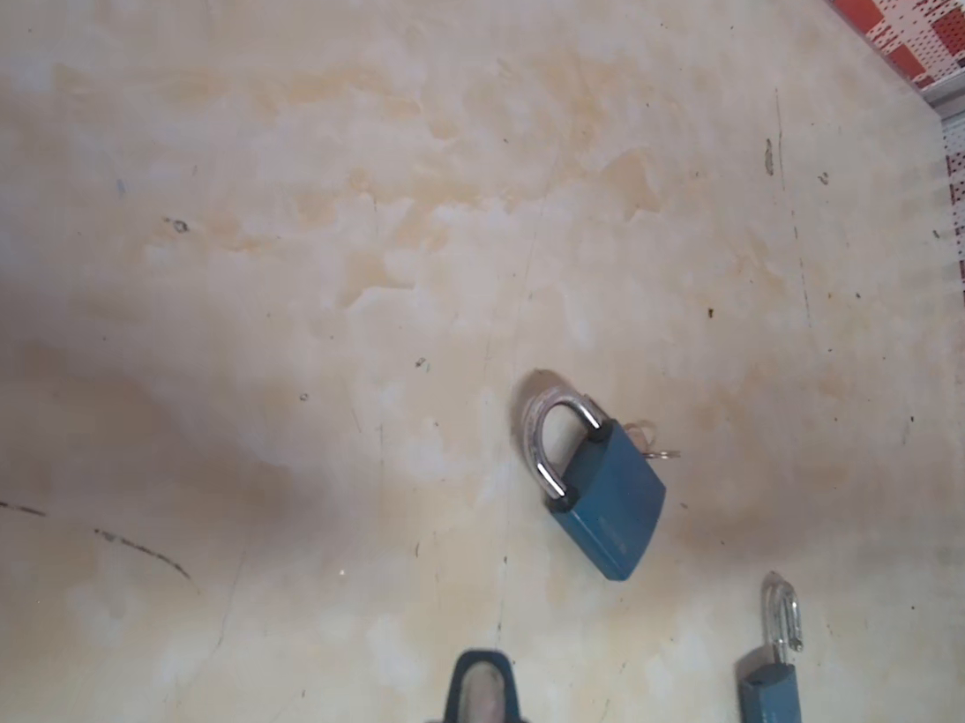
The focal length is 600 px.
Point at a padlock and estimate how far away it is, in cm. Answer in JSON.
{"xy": [606, 494], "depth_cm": 21.9}
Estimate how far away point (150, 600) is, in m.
0.14
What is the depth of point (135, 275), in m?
0.15
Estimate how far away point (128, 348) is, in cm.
14.5
